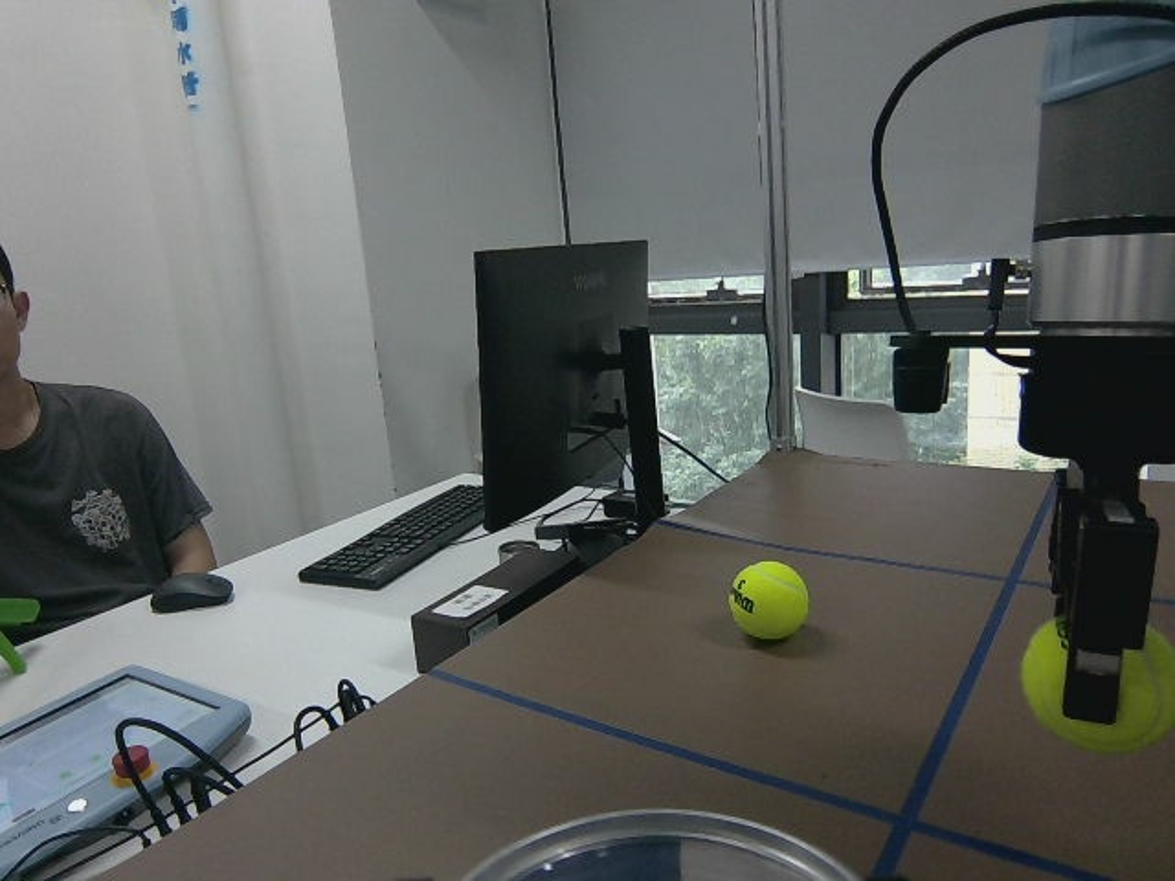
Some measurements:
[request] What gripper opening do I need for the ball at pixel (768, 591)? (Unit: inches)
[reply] 2.6
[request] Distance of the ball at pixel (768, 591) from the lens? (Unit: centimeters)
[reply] 72.6
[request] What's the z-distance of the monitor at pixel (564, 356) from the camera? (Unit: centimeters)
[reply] 110.1
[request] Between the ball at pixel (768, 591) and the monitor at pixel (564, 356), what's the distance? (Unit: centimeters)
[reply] 48.1
